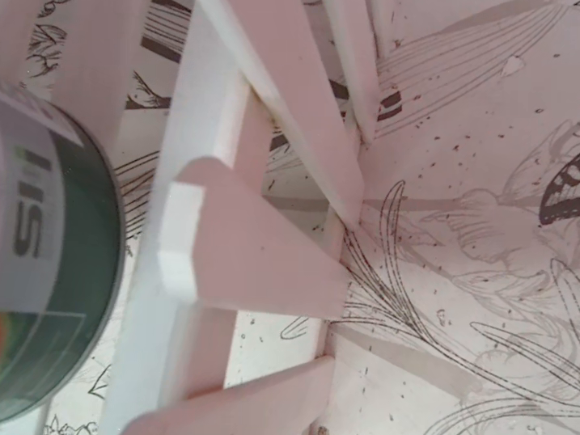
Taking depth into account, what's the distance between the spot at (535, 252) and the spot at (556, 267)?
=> The distance is about 1.0 centimeters.
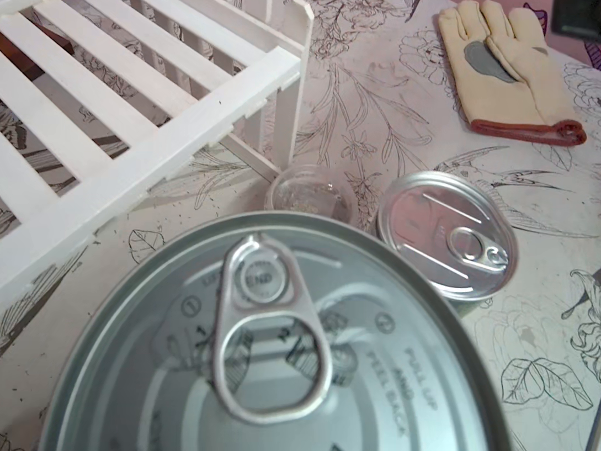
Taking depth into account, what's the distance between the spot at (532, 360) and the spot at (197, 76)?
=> The distance is about 31.2 centimeters.
